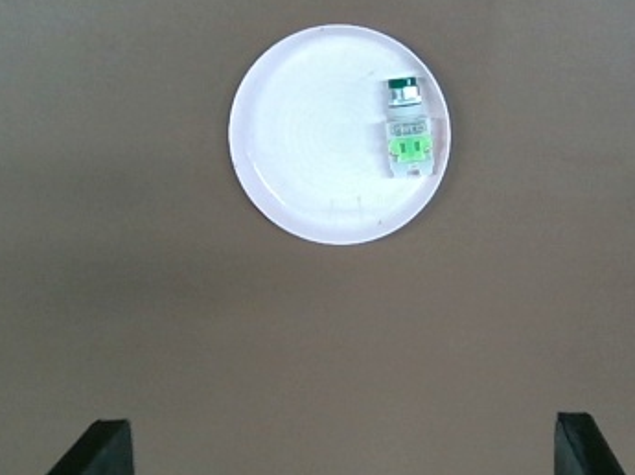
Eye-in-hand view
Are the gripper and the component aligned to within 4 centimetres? No.
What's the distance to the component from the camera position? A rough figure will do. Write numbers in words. Fifty-eight centimetres.
